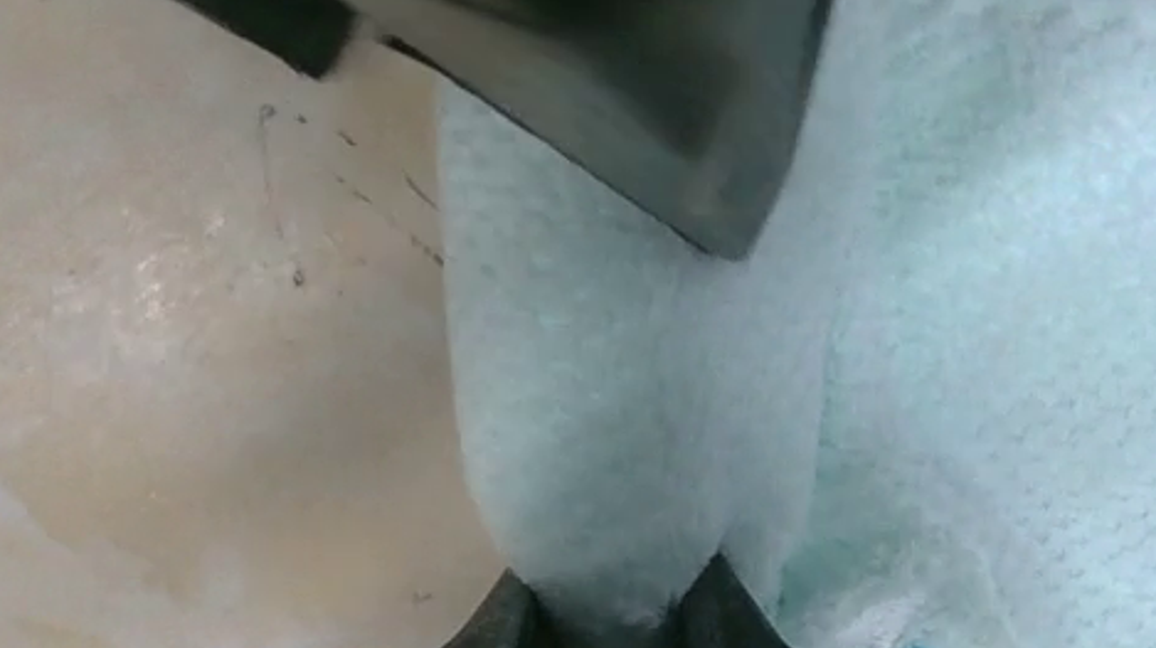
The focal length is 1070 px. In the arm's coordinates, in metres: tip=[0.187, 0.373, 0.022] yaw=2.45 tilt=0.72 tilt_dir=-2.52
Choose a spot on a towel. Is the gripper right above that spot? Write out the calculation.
Towel: pixel (1001, 417)
Spot straight below the gripper: (630, 572)
Gap right in the image ~ 0.056 m
Gap up in the image ~ 0.020 m
Image right, in the arm's axes = (cos(yaw), sin(yaw)) = (cos(2.45), sin(2.45)) = (-0.770, 0.638)
Image up, in the arm's axes = (-sin(yaw), cos(yaw)) = (-0.638, -0.770)
Move = gap right * image right + gap up * image up = 0.056 * (-0.770, 0.638) + 0.020 * (-0.638, -0.770) = (-0.056, 0.020) m
New position = tip + move = (0.187, 0.373) + (-0.056, 0.020) = (0.131, 0.393) m
Length of the move = sqrt((-0.056)**2 + 0.020**2) = 0.059 m
Lined up (within 0.02 m)? 0.059 >= 0.02, so no
